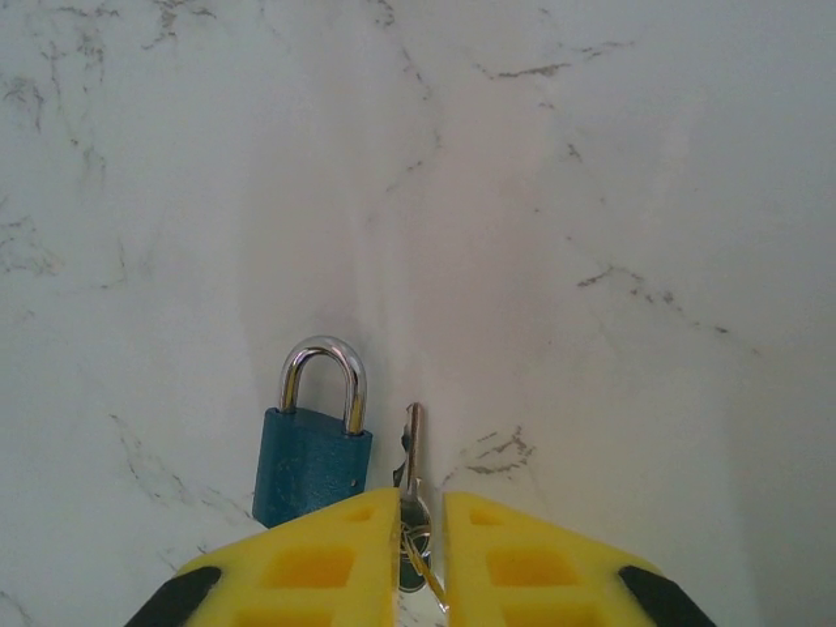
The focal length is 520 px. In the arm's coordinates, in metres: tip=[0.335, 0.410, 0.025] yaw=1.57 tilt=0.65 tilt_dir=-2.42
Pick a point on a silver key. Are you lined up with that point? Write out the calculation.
Silver key: at (413, 451)
Where the gripper would land if it went straight down: (442, 502)
Offset right in the picture ~ -0.006 m
Offset up in the picture ~ 0.009 m
Picture right, in the arm's axes = (cos(yaw), sin(yaw)) = (cos(1.57), sin(1.57)) = (0.001, 1.000)
Picture up, in the arm's axes = (-sin(yaw), cos(yaw)) = (-1.000, 0.001)
Move = offset right * picture right + offset up * picture up = -0.006 * (0.001, 1.000) + 0.009 * (-1.000, 0.001) = (-0.009, -0.006) m
Target = tip + move = (0.335, 0.410) + (-0.009, -0.006) = (0.326, 0.404) m
Distance to move = sqrt((-0.009)**2 + (-0.006)**2) = 0.011 m
Lined up (within 0.02 m)? 0.011 < 0.02, so yes
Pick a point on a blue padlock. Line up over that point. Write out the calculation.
Blue padlock: at (311, 457)
Where the gripper would land if it went straight down: (442, 502)
Offset right in the picture ~ -0.024 m
Offset up in the picture ~ 0.008 m
Picture right, in the arm's axes = (cos(yaw), sin(yaw)) = (cos(1.57), sin(1.57)) = (0.001, 1.000)
Picture up, in the arm's axes = (-sin(yaw), cos(yaw)) = (-1.000, 0.001)
Move = offset right * picture right + offset up * picture up = -0.024 * (0.001, 1.000) + 0.008 * (-1.000, 0.001) = (-0.008, -0.024) m
Target = tip + move = (0.335, 0.410) + (-0.008, -0.024) = (0.327, 0.386) m
Distance to move = sqrt((-0.008)**2 + (-0.024)**2) = 0.025 m
Already lined up (within 0.02 m)? 0.025 >= 0.02, so no
